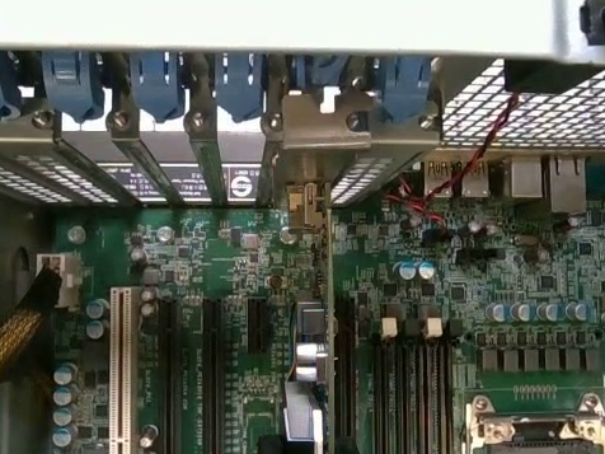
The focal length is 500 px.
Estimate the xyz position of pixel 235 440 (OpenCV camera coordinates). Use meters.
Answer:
(-0.031, 0.100, 0.227)

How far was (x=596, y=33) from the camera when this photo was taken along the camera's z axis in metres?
0.10

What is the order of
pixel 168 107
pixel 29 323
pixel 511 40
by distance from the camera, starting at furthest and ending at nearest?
pixel 29 323
pixel 168 107
pixel 511 40

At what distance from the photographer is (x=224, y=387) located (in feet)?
0.75

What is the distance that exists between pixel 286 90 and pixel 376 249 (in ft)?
0.42

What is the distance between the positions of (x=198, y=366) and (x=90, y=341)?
52mm

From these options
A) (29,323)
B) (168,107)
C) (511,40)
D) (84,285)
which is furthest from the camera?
(84,285)

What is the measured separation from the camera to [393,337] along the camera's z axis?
0.23 m

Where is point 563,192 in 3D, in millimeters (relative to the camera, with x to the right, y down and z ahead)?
(115, -15, 230)

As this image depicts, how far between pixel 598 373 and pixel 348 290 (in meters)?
0.13

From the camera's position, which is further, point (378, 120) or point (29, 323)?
point (29, 323)

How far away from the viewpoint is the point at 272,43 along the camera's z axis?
0.09 metres

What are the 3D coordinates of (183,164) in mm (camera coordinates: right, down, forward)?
(-39, -20, 163)

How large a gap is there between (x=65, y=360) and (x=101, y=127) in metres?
0.14

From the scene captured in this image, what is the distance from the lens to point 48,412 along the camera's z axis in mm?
220

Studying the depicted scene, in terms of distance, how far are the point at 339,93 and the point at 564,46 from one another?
0.05 meters

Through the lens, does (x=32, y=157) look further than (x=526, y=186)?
No

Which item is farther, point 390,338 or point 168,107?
point 390,338

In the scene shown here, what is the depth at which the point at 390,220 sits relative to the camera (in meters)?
0.25

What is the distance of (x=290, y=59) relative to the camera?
0.13m

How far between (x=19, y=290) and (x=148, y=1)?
0.540ft

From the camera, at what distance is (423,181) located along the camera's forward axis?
0.24 meters

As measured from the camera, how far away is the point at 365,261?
0.25m
